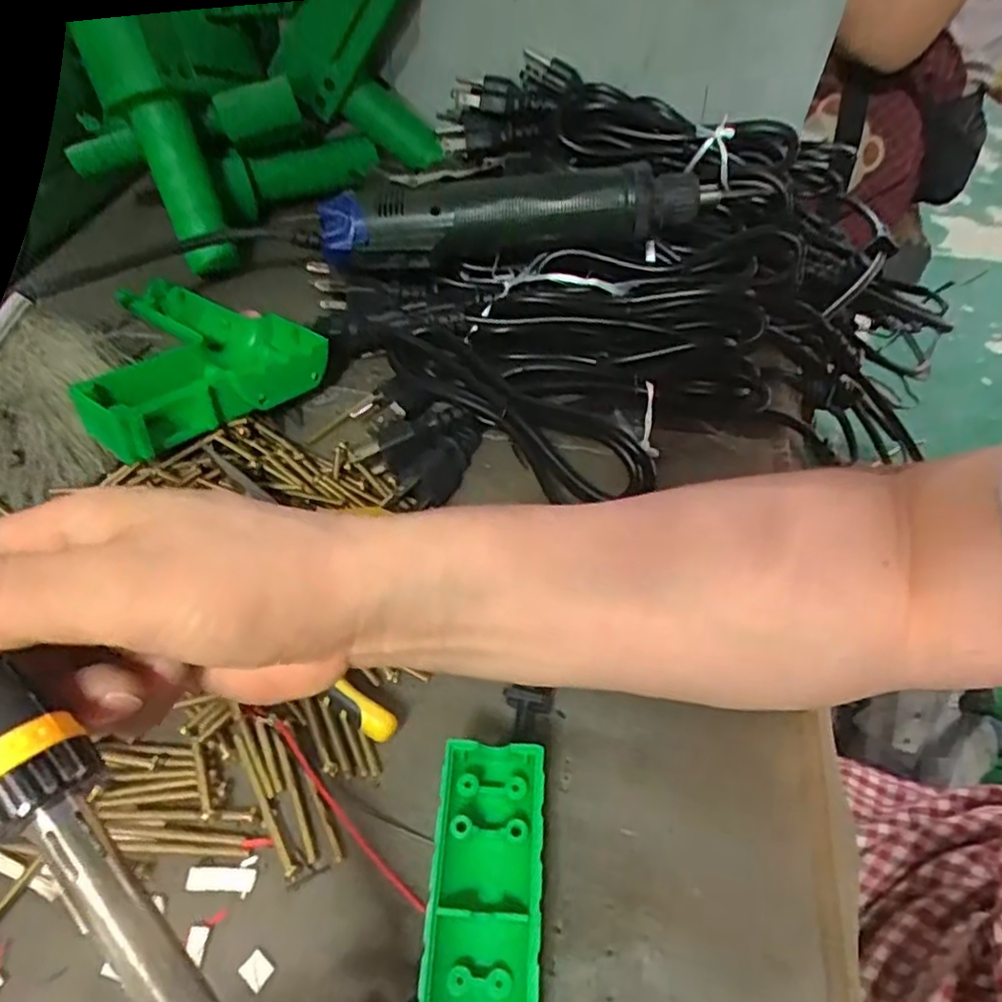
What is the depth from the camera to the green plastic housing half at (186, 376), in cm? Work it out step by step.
Opposite edges: (88, 433), (321, 335)
True span across the line of sight ≈ 13.8 cm
Apparent span = sqrt((321 - 88)^2 + (433 - 335)^2) = 253 px
Focal length ≈ 690 px
Distance from the camera = focal length * true span / apparent span = 690 * 13.8 / 253 = 37.6 cm
